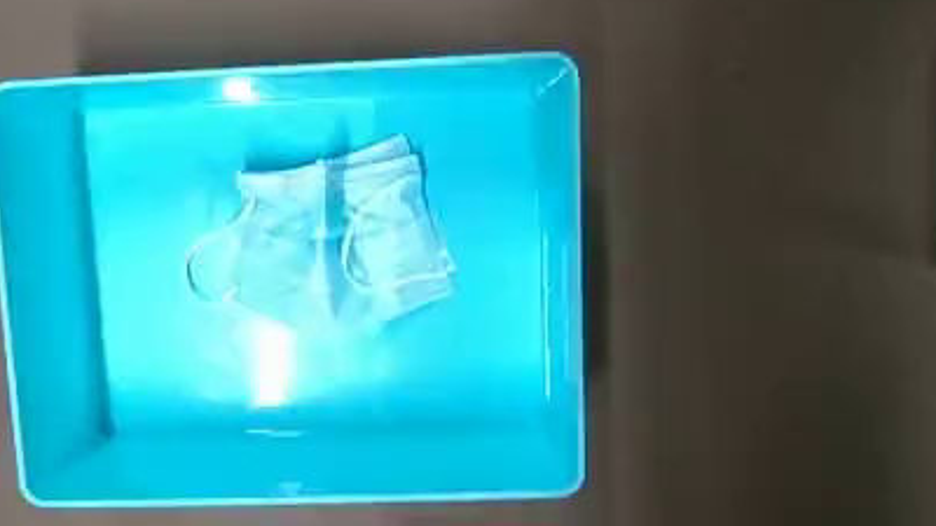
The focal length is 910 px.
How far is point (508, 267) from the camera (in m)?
0.572
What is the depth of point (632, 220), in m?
0.567
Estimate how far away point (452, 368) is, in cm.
58.1
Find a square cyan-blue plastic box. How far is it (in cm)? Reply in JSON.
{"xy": [155, 398], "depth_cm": 59.5}
